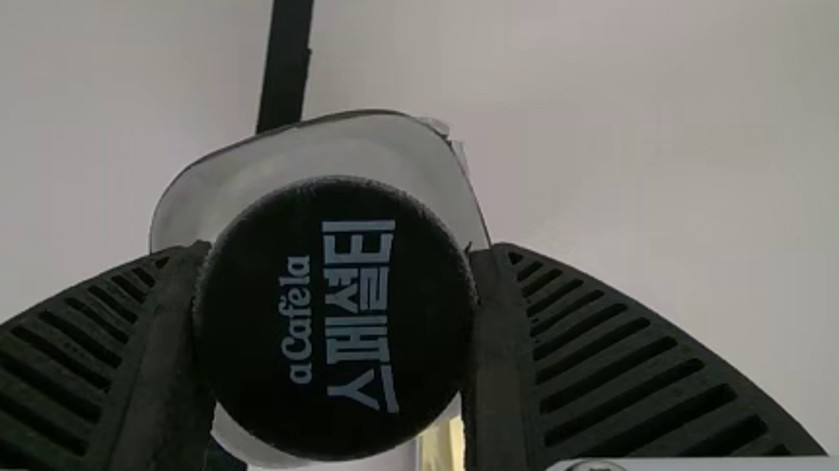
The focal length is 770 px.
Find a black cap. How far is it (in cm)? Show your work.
Position in the image: (337, 296)
Endpoints: (334, 178), (334, 458)
Size in pixels = 458 - 178 = 280 px
Physical size ≈ 3.7 cm
Depth = focal length · physical size / size in pixels = 770 · 3.7 / 280 = 10.2 cm
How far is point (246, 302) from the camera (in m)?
0.098
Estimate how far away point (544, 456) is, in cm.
7.5
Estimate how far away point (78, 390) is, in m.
0.085
